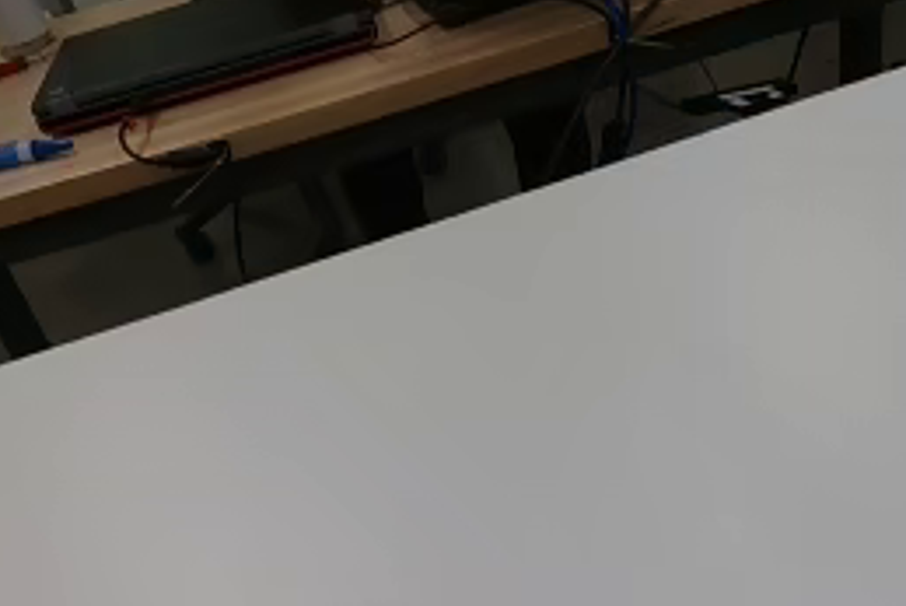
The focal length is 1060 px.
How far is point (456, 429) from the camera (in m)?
0.422
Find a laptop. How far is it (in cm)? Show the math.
Location: (309, 15)
Endpoints: (36, 94), (365, 0)
Size in pixels = sqrt((365 - 36)**2 + (94 - 0)**2) = 342 px
Real size ~ 35.9 cm
Depth = focal length * real size / size in pixels = 1060 * 35.9 / 342 = 111.3 cm
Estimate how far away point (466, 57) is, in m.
1.022
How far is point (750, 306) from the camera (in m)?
0.441
